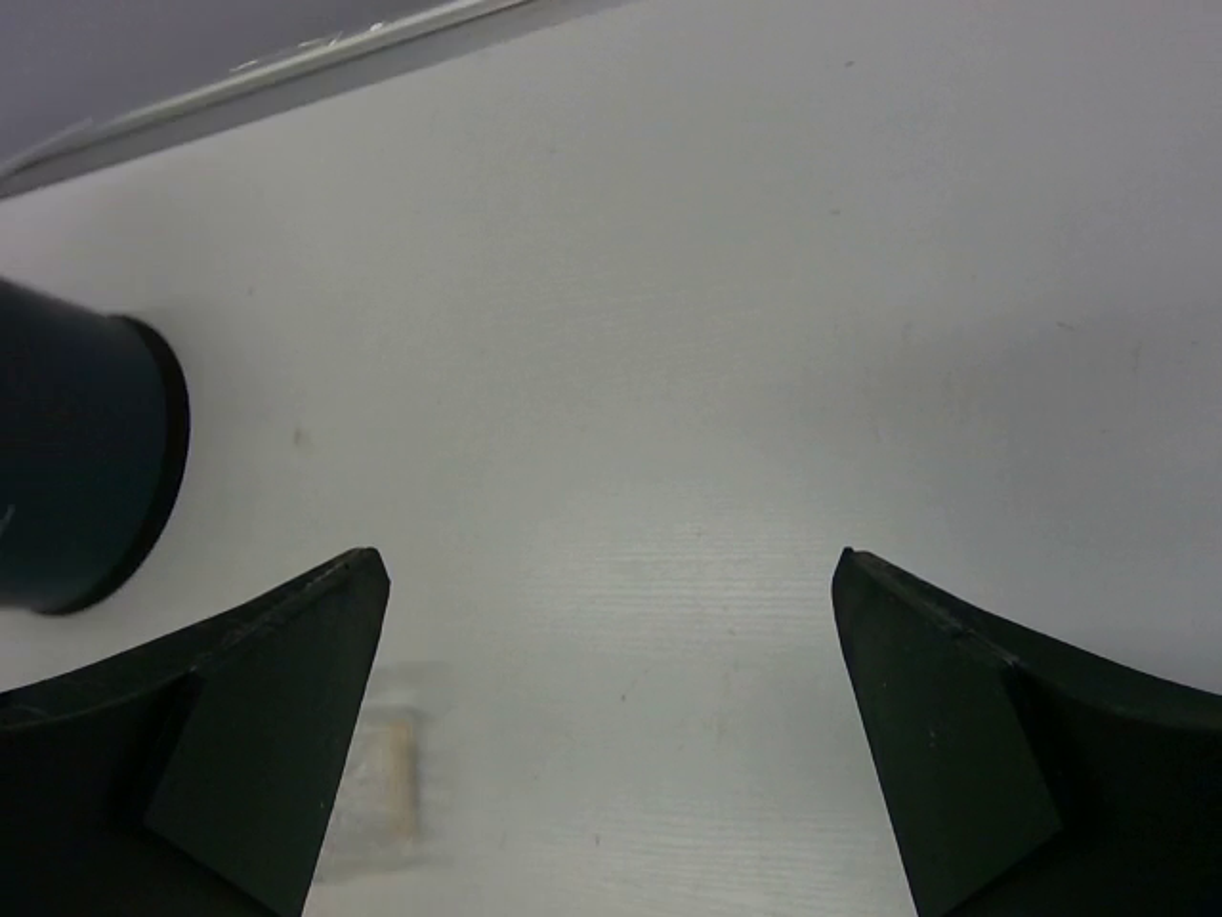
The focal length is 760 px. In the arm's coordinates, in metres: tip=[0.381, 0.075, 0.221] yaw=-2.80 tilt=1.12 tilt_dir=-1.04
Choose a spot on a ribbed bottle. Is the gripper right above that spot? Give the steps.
Ribbed bottle: at (382, 780)
Going straight down, the gripper lands at: (790, 601)
Error right in the picture ≈ -0.228 m
Error up in the picture ≈ -0.094 m
Picture right, in the arm's axes = (cos(yaw), sin(yaw)) = (cos(-2.80), sin(-2.80)) = (-0.942, -0.335)
Picture up, in the arm's axes = (-sin(yaw), cos(yaw)) = (0.335, -0.942)
Move = error right × picture right + error up × picture up = -0.228 × (-0.942, -0.335) + (-0.094) × (0.335, -0.942) = (0.183, 0.165) m
New position = tip + move = (0.381, 0.075) + (0.183, 0.165) = (0.564, 0.240) m
Distance to move = √(0.183² + 0.165²) = 0.246 m
Lined up (within 0.02 m)? 0.246 ≥ 0.02, so no
